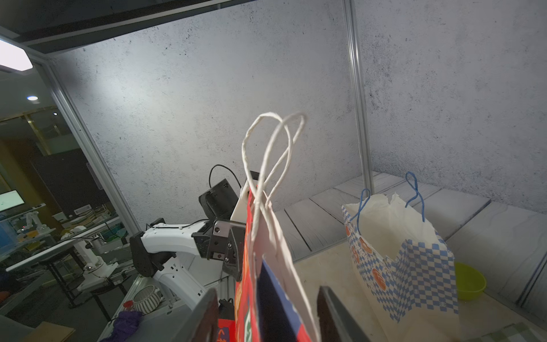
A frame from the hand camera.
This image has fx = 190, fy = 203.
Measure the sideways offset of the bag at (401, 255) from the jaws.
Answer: 27.1 cm to the right
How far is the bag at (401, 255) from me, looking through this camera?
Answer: 39.7 cm
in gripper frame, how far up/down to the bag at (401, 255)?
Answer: 21.7 cm down
